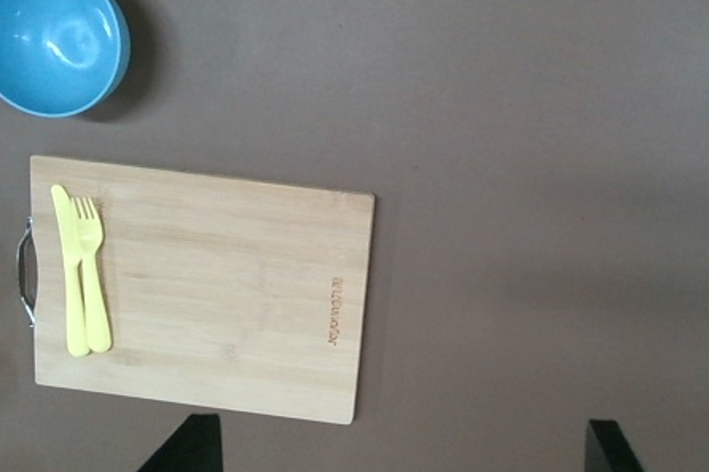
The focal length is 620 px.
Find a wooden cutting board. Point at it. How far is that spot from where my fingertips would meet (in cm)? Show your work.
Where the fingertips would meet: at (404, 454), depth ~ 16.4 cm
Wooden cutting board: at (235, 278), depth ~ 60.3 cm
Ahead = object depth - fingertip depth = 60.3 - 16.4 = 43.9 cm
Right of the fingertips ~ -19.3 cm
Down from the fingertips ~ -0.6 cm
Distance = sqrt(ahead**2 + right**2 + down**2) = sqrt(43.9**2 + (-19.3)**2 + (-0.6)**2) = 48.0 cm
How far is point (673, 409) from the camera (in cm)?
63.2
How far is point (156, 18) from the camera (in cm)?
56.7
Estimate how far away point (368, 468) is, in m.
0.653
